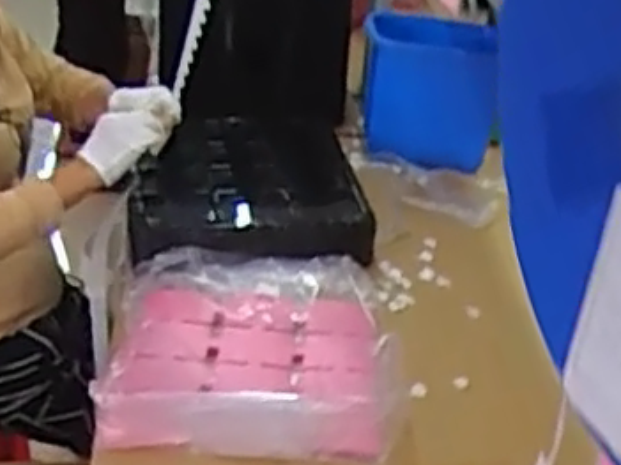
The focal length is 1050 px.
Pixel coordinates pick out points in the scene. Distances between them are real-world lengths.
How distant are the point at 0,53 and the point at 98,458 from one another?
2.075 ft

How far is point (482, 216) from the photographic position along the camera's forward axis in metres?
1.675

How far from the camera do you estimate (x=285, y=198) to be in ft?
5.114

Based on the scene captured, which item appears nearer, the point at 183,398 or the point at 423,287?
the point at 183,398

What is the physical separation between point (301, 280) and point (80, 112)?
45.4cm

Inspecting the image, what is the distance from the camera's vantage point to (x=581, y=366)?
0.260m

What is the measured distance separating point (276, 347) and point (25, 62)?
1.819 ft

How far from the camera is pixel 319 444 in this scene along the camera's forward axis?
111.1 centimetres

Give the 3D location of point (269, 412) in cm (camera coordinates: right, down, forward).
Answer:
(-4.1, 18.4, 107.4)

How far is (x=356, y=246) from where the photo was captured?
147.6 centimetres

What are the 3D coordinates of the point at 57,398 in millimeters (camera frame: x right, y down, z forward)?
(-359, 239, 1548)

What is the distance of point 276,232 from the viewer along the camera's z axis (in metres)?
1.450

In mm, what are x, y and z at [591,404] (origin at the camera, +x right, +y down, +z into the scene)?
(71, 43, 257)

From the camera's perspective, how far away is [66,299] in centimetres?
158.6

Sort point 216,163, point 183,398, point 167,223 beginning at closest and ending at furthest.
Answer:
point 183,398 → point 167,223 → point 216,163

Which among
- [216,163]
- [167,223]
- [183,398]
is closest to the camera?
[183,398]

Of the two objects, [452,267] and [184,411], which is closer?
[184,411]

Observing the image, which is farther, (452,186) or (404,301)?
(452,186)

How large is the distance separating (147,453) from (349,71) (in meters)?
1.351

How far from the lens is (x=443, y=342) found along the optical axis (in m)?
1.371

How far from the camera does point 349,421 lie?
3.572 feet

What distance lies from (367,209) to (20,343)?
524mm

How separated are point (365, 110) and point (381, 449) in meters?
0.898
